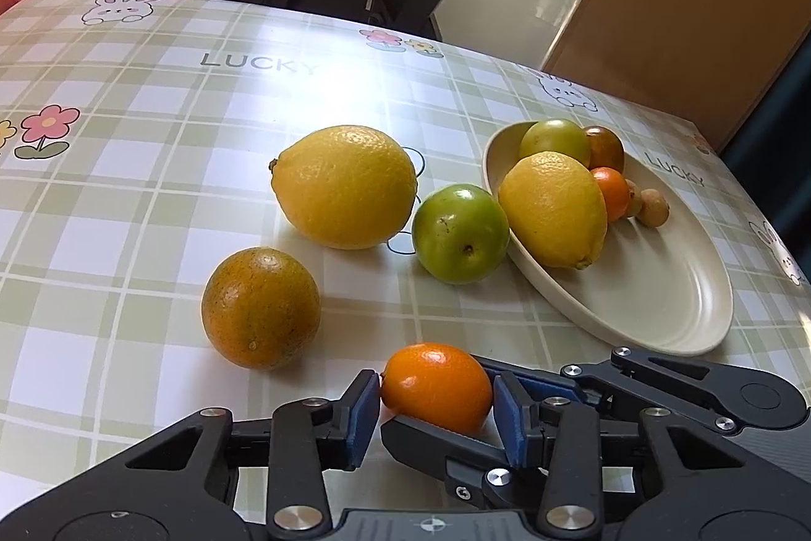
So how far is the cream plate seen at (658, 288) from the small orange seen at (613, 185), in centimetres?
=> Approximately 7.2 centimetres
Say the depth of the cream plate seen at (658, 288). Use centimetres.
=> Approximately 27.4 centimetres
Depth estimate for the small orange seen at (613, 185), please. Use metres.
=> Approximately 0.270 metres
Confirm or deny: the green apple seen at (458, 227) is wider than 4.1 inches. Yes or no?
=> No
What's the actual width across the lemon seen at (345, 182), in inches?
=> Approximately 2.2 inches
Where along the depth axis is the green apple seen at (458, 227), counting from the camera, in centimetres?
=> Approximately 19.4 centimetres
